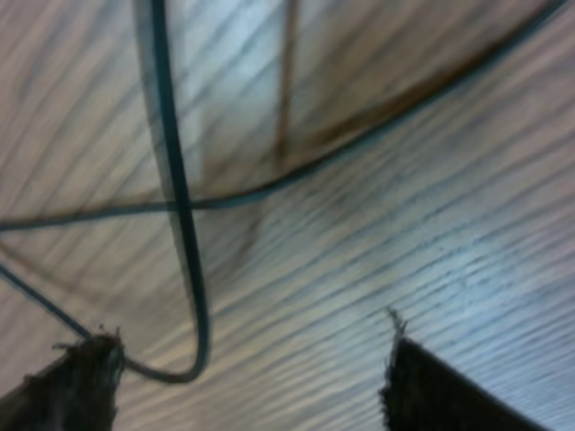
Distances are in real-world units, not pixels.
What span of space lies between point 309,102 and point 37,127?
0.339ft

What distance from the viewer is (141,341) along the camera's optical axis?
0.591 ft

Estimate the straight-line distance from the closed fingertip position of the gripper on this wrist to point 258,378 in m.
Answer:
0.100

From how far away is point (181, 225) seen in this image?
0.153 metres

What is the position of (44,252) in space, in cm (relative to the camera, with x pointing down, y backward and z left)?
(1.6, -16.3, 10.7)

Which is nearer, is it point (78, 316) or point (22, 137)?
point (22, 137)

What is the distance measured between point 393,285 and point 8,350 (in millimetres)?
194

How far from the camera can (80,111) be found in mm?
137

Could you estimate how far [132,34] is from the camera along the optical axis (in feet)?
0.413

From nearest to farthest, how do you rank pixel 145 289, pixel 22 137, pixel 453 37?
1. pixel 453 37
2. pixel 22 137
3. pixel 145 289

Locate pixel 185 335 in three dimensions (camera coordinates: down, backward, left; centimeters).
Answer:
(5.6, -17.7, 4.8)

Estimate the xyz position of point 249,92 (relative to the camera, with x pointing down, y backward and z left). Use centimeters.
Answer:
(-4.2, -13.1, 1.3)

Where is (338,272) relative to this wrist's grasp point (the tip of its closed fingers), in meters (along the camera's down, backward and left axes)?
(-0.012, -0.063, -0.027)

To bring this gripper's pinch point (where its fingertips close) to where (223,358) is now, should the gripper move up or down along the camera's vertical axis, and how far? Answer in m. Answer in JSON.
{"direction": "down", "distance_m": 0.033}

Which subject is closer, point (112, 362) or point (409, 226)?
point (112, 362)

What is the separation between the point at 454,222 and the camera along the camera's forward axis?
0.478ft

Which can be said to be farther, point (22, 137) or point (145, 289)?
point (145, 289)

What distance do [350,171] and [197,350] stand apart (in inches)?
4.30

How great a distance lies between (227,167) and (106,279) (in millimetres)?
78

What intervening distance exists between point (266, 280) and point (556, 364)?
0.124 meters

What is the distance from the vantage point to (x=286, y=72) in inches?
5.04

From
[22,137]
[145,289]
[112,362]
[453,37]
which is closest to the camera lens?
[112,362]

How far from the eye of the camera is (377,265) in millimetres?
155

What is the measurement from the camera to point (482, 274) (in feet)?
0.504

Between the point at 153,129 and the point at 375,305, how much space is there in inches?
4.39

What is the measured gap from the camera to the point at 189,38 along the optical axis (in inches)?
4.94

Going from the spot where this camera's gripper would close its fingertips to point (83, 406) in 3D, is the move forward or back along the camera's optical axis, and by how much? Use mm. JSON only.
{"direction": "back", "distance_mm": 21}
